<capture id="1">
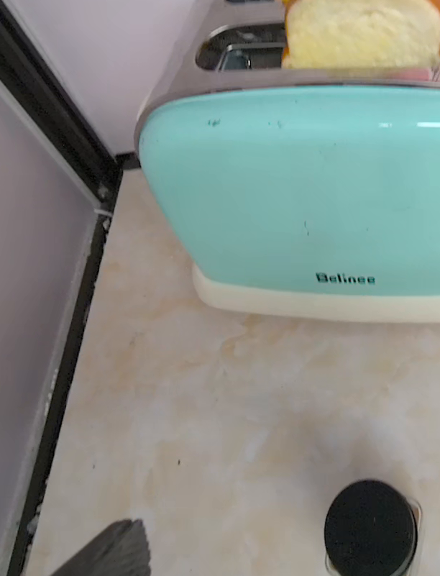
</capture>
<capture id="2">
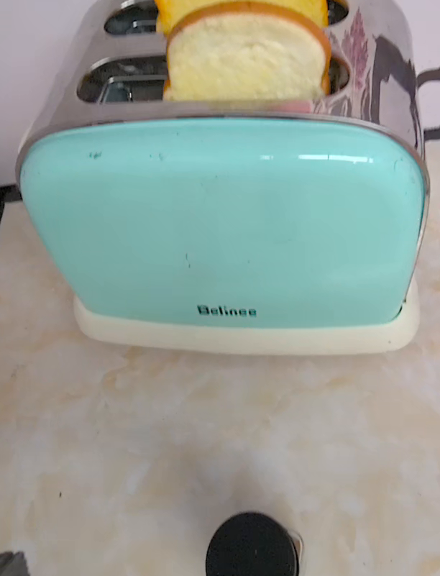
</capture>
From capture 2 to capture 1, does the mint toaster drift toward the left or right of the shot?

Right.

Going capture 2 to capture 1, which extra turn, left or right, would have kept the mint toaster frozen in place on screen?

Right.

